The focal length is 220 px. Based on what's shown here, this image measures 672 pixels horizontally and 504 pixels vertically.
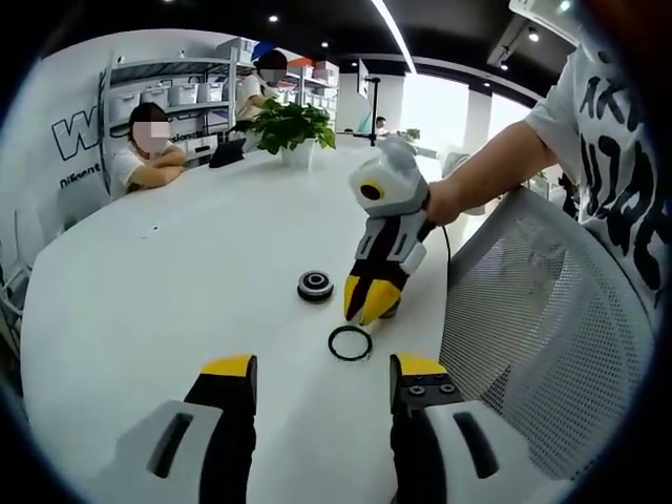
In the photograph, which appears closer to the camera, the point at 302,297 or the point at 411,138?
the point at 302,297

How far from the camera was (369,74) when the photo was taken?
4024 mm

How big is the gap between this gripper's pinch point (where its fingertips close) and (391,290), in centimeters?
10.5

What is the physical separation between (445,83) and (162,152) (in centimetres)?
556.4

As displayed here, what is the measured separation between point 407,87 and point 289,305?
568.1cm

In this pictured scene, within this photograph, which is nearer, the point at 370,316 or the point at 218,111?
the point at 370,316

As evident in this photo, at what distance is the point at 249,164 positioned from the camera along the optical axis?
958 mm

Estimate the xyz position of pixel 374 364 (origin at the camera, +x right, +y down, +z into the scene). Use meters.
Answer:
(0.040, 0.108, 0.200)

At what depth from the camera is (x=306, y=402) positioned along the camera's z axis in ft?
0.542

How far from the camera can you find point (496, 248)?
0.896 ft

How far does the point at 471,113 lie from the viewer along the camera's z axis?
357.9 cm

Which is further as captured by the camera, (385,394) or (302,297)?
(302,297)

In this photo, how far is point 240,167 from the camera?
0.904 metres

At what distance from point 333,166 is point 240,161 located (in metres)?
0.522

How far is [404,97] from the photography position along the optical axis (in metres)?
4.031

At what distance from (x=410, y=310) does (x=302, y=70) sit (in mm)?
3864

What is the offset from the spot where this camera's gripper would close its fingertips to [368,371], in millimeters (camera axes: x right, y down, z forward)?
(30, 53, 79)

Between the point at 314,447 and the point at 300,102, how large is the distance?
3754mm

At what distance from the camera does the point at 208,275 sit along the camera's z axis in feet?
0.969

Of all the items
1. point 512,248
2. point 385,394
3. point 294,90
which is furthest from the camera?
point 294,90

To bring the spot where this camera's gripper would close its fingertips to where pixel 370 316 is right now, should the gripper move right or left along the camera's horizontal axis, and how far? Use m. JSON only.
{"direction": "right", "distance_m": 0.031}

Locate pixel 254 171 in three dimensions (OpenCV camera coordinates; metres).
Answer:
(-0.319, -0.342, 0.814)

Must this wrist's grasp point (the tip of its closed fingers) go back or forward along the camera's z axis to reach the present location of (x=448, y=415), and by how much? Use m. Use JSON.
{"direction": "back", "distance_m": 0.062}

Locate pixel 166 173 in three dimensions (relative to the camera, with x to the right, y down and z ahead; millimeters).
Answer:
(-707, -349, 697)

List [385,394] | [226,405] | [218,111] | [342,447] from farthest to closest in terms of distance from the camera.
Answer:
[218,111] > [385,394] > [342,447] > [226,405]

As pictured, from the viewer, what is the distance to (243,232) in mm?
401

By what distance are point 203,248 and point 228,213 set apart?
0.149 metres
